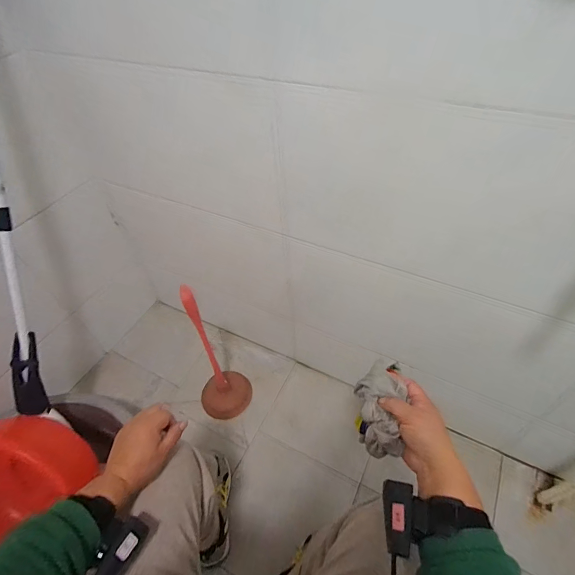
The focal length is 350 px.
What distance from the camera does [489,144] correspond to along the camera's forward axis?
19.44 inches

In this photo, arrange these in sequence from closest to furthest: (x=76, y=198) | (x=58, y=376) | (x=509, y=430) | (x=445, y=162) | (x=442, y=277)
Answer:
(x=445, y=162) → (x=442, y=277) → (x=509, y=430) → (x=76, y=198) → (x=58, y=376)

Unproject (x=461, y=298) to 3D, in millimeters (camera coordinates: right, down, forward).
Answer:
(328, 21, 667)

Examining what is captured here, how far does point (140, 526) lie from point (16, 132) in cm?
75.7

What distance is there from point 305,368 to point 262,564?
1.559 ft

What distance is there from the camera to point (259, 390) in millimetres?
1031

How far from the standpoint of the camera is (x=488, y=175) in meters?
0.519

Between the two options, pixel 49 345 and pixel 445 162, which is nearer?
pixel 445 162

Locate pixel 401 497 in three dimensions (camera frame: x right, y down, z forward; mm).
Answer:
(127, 235, 396)

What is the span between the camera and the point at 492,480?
0.855m

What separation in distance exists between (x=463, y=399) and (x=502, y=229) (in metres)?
0.407

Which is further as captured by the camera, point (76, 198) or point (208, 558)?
point (76, 198)

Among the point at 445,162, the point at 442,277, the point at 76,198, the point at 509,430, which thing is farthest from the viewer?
the point at 76,198

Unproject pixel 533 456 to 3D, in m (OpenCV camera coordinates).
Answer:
(0.556, 0.383, 0.803)

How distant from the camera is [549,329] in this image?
1.912 ft

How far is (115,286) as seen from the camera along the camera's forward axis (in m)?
1.112

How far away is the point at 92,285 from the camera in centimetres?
104.7

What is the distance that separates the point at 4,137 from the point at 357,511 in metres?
0.918

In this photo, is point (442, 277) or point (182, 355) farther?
point (182, 355)

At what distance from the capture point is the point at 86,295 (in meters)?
1.039

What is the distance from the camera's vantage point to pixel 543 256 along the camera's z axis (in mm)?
525

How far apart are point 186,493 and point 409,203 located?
22.79 inches

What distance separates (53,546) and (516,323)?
2.309 feet
